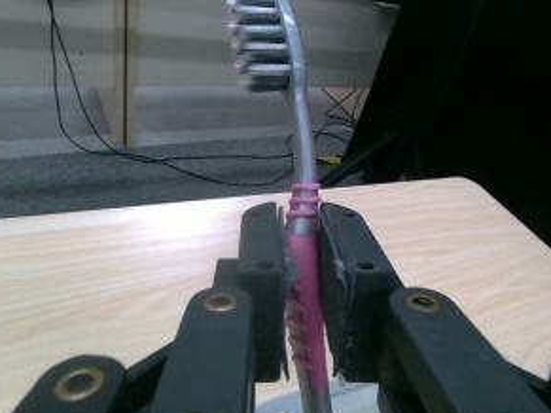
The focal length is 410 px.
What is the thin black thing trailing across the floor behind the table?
A cable
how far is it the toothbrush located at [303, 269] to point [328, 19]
1.58 m
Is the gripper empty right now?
No, it's holding something.
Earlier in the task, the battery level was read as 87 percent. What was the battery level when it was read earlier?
87 percent
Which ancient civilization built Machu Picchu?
The Inca
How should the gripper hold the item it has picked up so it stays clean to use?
Grip it by the handle and keep the bristles from touching anything.
